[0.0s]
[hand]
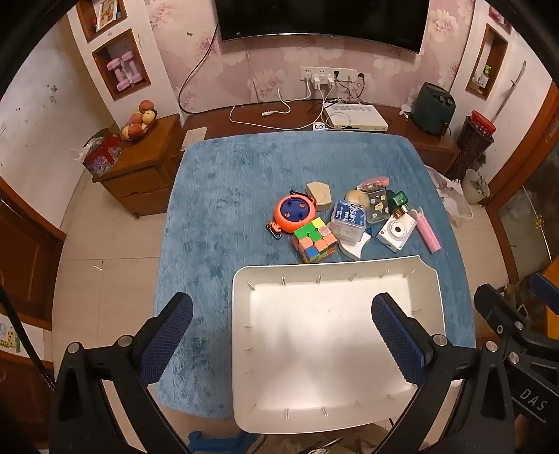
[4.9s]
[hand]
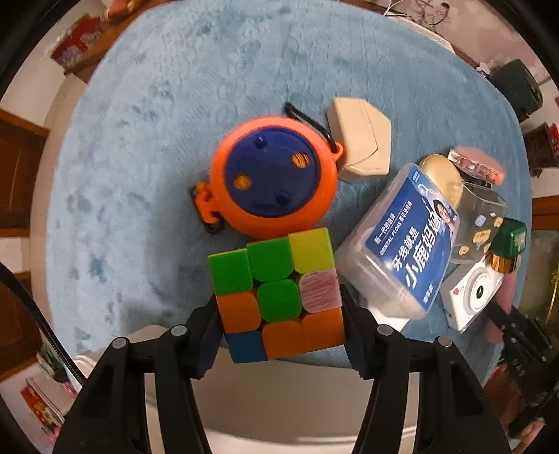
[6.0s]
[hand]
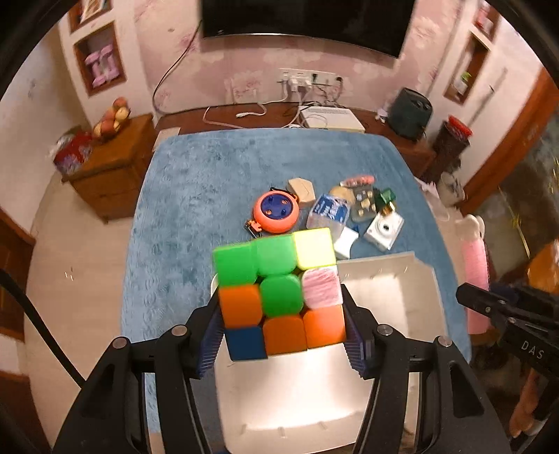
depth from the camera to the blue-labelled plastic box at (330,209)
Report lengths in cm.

Approximately 33.7 centimeters.

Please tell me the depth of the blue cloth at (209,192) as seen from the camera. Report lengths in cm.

Estimated at 39.6 centimeters.

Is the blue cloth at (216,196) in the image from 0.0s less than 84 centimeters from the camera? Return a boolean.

true

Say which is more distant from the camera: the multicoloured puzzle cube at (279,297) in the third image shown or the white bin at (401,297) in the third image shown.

The white bin is further.

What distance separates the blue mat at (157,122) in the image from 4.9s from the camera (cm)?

Looks like 13.8 centimeters.

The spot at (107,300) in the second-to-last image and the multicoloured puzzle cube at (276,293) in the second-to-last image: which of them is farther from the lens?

It's the spot at (107,300) in the second-to-last image.

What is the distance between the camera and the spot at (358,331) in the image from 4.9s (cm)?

It's roughly 7.3 centimeters from the lens.

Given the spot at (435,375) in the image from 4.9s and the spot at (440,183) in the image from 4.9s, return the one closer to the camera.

The spot at (435,375) in the image from 4.9s is in front.

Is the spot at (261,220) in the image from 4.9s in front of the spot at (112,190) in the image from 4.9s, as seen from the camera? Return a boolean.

true

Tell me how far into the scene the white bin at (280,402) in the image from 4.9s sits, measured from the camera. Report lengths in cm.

About 13.7 centimeters.

